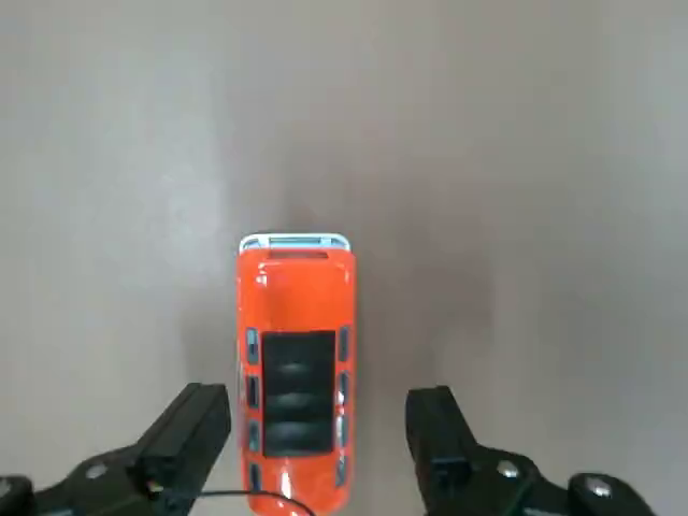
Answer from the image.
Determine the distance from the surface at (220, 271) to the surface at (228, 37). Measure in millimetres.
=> about 107 millimetres
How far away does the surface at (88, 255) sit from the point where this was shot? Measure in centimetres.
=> about 18.9 centimetres
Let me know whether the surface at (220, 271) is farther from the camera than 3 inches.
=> yep
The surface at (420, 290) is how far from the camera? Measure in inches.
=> about 8.4 inches
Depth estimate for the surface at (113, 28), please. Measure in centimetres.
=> about 18.0 centimetres
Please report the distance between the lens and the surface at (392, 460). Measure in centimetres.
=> about 22.2 centimetres
